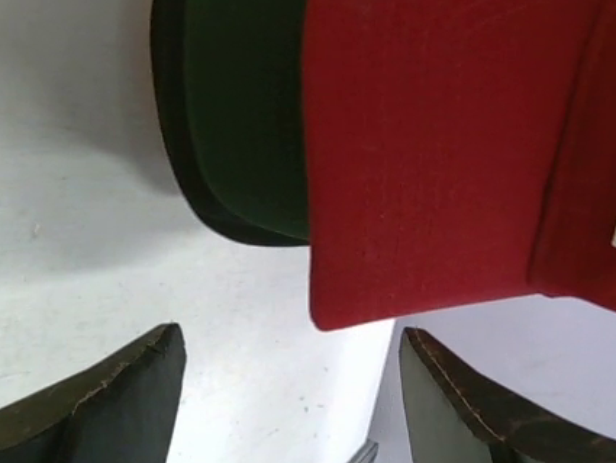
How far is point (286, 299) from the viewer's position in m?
0.448

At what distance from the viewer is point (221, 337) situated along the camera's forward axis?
369mm

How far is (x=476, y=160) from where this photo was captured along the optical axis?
176 millimetres

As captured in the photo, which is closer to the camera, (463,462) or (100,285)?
(463,462)

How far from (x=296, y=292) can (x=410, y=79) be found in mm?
315

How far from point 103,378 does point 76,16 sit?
162 millimetres

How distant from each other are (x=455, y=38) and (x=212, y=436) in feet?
1.053

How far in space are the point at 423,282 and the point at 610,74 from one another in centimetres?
8.0

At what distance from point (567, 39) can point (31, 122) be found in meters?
0.179

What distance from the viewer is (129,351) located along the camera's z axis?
0.121 metres

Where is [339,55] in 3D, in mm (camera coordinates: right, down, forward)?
(9, -46, 155)

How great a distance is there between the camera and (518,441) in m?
0.072

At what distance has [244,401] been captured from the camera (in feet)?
1.392

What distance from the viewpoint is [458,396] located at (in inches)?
3.70

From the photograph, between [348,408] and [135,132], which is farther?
[348,408]

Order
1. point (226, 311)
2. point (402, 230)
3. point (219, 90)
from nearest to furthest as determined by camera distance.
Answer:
point (402, 230) → point (219, 90) → point (226, 311)

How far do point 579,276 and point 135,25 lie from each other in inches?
7.77

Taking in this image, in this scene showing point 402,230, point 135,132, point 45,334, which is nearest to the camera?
point 402,230

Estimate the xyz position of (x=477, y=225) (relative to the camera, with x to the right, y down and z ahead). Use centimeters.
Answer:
(5.5, -0.2, 18.4)

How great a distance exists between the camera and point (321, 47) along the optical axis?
5.99 inches

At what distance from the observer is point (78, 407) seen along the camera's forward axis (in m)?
0.088

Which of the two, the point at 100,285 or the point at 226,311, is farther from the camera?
the point at 226,311

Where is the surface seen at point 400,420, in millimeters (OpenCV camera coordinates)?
(143, 291, 857)
